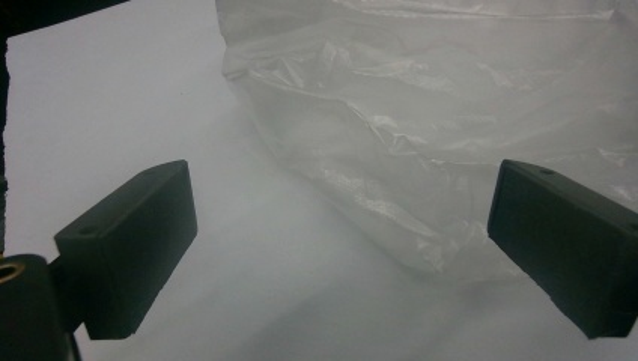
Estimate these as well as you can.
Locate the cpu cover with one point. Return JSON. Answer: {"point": null}
